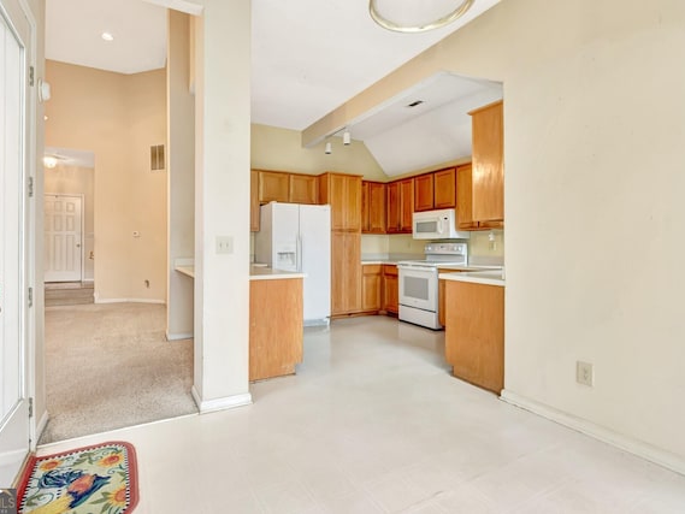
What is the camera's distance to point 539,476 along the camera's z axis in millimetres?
1754

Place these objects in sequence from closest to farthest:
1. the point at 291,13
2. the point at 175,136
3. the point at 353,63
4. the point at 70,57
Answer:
the point at 291,13 → the point at 353,63 → the point at 175,136 → the point at 70,57

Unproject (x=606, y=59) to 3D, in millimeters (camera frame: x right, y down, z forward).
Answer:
(1494, -1124, 2096)

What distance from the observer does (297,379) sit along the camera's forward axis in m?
2.94

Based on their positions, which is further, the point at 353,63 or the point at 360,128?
the point at 360,128

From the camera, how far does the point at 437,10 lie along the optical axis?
7.31 ft

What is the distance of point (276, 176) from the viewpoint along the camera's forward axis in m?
5.26

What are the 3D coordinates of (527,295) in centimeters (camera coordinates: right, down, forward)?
(126, 26, 250)

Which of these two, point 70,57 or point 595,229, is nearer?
point 595,229

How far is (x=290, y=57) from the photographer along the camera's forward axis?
130 inches

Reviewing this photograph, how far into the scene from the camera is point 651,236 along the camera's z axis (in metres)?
1.94

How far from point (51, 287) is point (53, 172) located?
8.08 feet

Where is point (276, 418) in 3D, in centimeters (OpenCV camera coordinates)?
(-43, 104, 226)

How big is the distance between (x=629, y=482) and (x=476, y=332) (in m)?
1.31

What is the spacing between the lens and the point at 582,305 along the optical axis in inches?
87.2

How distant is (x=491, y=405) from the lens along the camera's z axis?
99.7 inches

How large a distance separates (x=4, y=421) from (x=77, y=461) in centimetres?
45

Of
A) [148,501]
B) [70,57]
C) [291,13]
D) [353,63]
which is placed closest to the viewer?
[148,501]

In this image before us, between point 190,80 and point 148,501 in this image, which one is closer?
point 148,501

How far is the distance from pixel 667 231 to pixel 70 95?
763cm

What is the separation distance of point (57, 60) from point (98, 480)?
6.72 meters

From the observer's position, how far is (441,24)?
2.01 m

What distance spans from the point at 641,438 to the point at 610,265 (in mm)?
928
